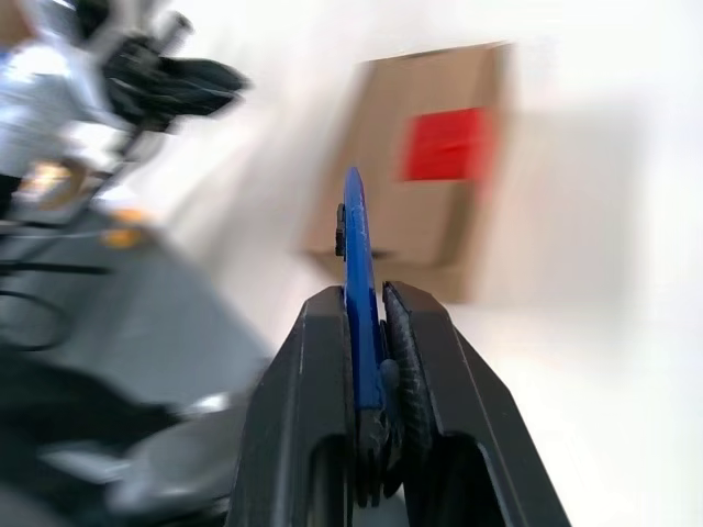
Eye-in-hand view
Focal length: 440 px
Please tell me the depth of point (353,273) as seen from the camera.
approx. 8.9 cm

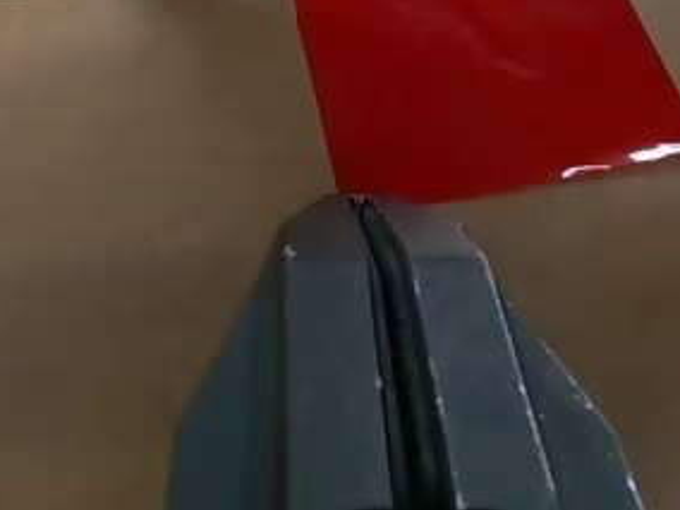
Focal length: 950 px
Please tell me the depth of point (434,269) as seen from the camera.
approx. 7.5 cm

